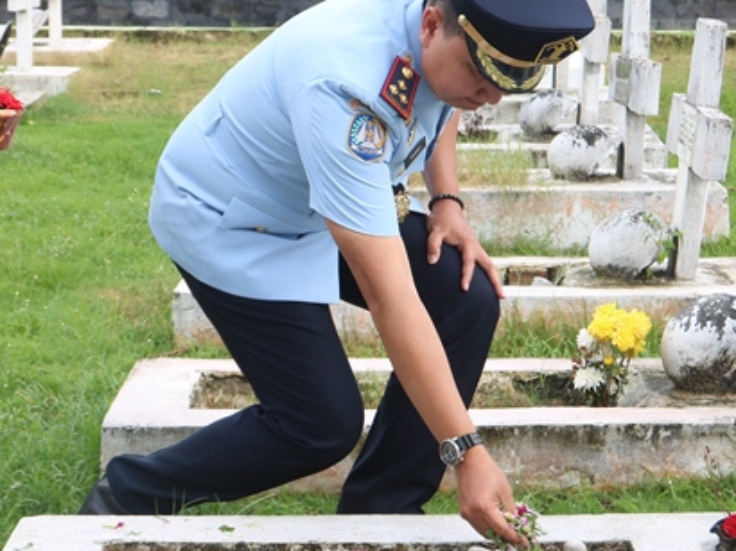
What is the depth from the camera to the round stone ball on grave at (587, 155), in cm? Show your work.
Edge pixels: (546, 152), (617, 152)
Actual size parallel to the image plane ≈ 29.4 cm
Size in pixels = 617 - 546 = 71 px
Focal length ≈ 1550 px
Distance from the camera = focal length × actual size / size in pixels = 1550 × 29.4 / 71 = 641.8 cm
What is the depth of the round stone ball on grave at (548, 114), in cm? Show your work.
Edge pixels: (519, 114), (576, 114)
Actual size parallel to the image plane ≈ 27.7 cm
Size in pixels = 576 - 519 = 57 px
Distance from the camera = focal length × actual size / size in pixels = 1550 × 27.7 / 57 = 753.2 cm
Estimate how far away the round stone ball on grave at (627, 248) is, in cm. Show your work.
Edge pixels: (588, 243), (674, 243)
Actual size parallel to the image plane ≈ 27.4 cm
Size in pixels = 674 - 588 = 86 px
Distance from the camera = focal length × actual size / size in pixels = 1550 × 27.4 / 86 = 493.8 cm
